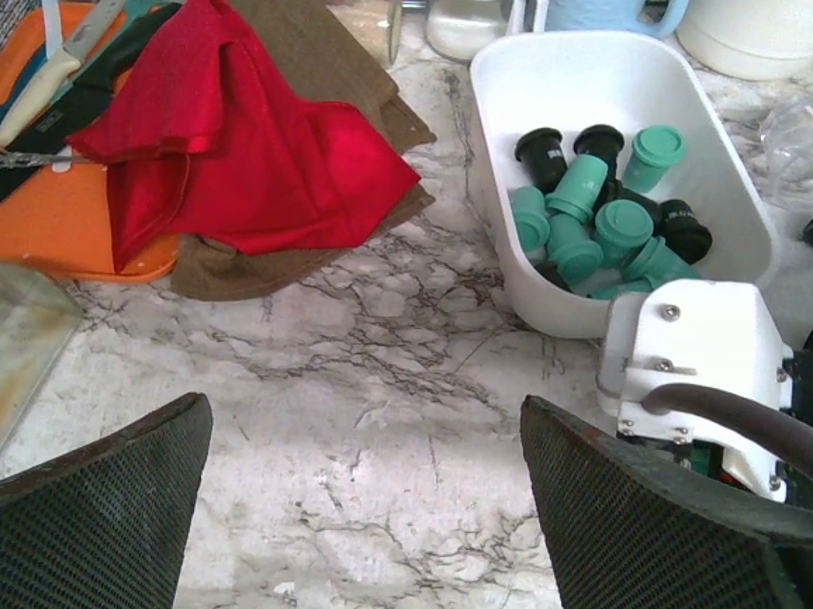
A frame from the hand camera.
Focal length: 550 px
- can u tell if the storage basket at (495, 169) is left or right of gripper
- Easy: right.
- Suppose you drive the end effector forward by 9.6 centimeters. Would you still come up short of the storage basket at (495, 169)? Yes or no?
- Yes
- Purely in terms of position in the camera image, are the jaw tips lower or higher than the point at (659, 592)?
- The jaw tips are higher in the camera image.
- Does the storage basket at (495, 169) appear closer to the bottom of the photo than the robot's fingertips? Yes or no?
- No.
